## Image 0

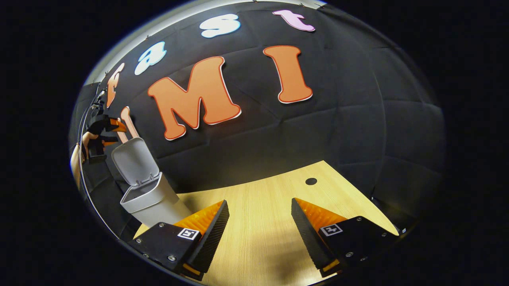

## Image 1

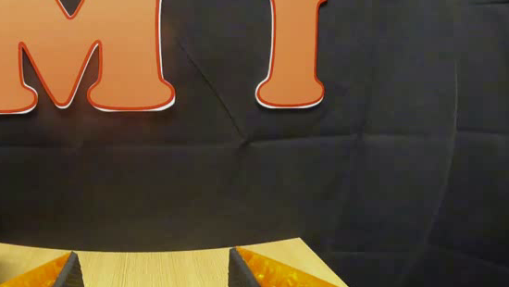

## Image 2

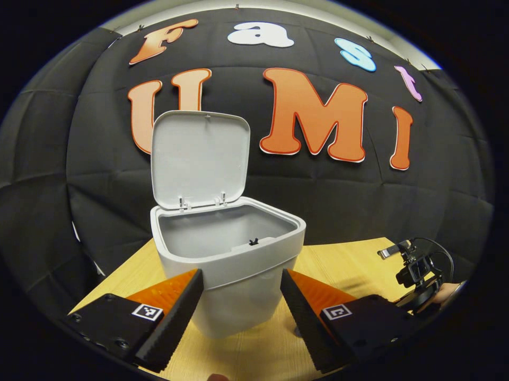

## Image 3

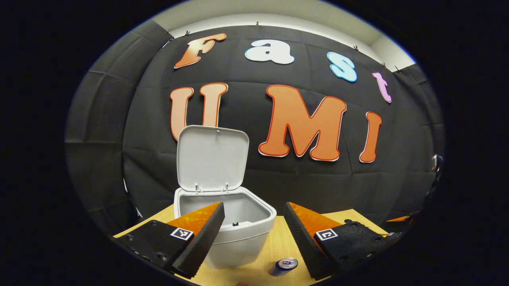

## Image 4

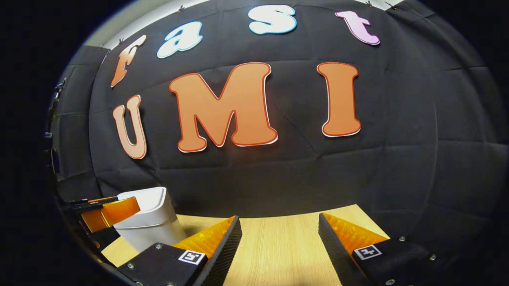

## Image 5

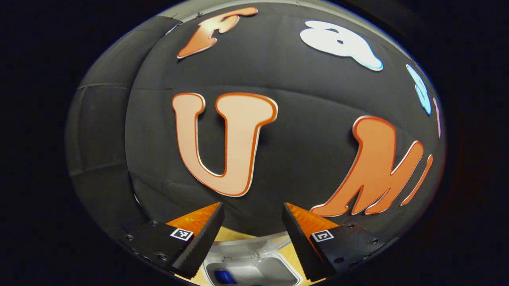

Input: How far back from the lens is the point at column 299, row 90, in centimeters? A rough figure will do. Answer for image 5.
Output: It's 22 centimetres away.
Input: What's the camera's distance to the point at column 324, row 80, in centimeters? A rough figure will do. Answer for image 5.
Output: 20 centimetres from the camera.
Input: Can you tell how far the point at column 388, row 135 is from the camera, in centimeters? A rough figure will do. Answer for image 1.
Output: About 75 centimetres from the camera.
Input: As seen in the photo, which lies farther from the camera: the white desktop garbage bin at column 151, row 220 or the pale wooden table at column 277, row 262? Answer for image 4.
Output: That's the pale wooden table.
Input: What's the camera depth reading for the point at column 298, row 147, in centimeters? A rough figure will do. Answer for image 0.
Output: It's about 56 centimetres away.
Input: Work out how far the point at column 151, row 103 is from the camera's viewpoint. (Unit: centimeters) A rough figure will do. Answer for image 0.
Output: 39 centimetres from the camera.
